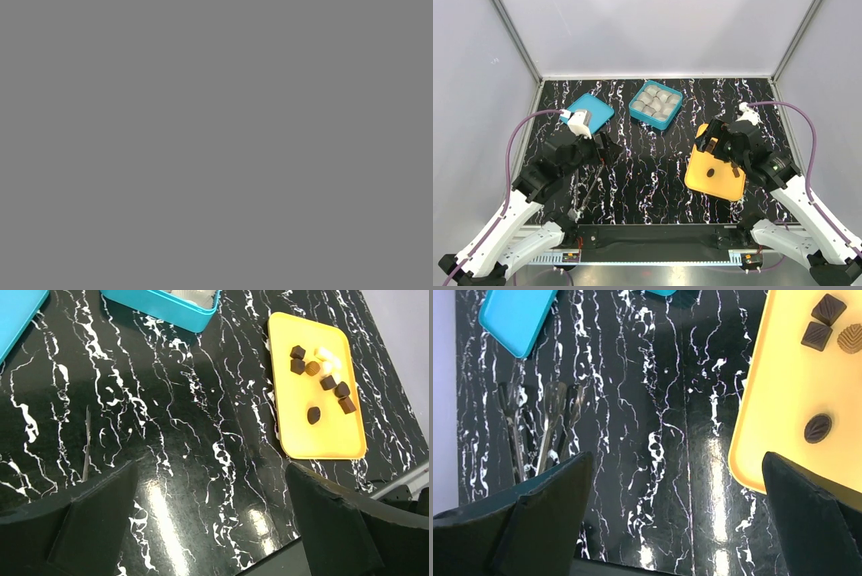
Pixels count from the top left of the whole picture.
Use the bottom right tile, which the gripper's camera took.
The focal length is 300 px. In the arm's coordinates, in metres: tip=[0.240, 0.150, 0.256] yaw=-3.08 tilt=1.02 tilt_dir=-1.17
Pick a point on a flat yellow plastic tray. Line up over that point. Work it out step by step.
Flat yellow plastic tray: pixel (780, 387)
Going straight down, the gripper lands at: (774, 448)
Offset right in the picture ~ 0.010 m
Offset up in the picture ~ 0.074 m
Picture right, in the arm's axes = (cos(yaw), sin(yaw)) = (cos(-3.08), sin(-3.08)) = (-0.998, -0.062)
Picture up, in the arm's axes = (-sin(yaw), cos(yaw)) = (0.062, -0.998)
Move = offset right * picture right + offset up * picture up = 0.010 * (-0.998, -0.062) + 0.074 * (0.062, -0.998) = (-0.005, -0.074) m
New position = tip + move = (0.240, 0.150) + (-0.005, -0.074) = (0.235, 0.076) m
Length of the move = sqrt((-0.005)**2 + (-0.074)**2) = 0.074 m
Lined up before moving (within 0.02 m)? 0.074 >= 0.02, so no
